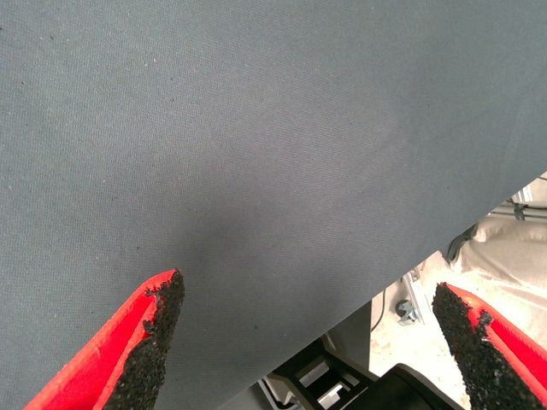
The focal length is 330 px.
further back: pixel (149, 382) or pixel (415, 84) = pixel (415, 84)
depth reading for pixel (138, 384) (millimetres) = 69
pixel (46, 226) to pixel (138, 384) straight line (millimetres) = 93
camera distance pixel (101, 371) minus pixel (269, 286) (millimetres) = -106
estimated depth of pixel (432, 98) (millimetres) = 200
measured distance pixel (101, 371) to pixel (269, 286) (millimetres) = 110
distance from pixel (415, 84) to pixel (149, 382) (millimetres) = 198
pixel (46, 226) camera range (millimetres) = 130
